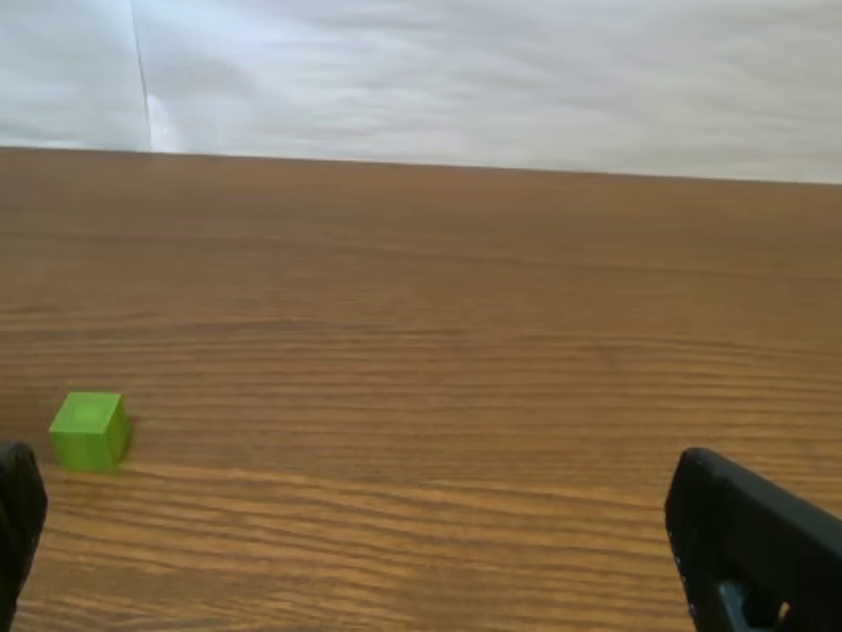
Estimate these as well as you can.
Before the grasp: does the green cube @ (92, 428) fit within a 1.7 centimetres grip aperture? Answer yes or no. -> No
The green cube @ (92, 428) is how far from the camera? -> About 0.297 metres
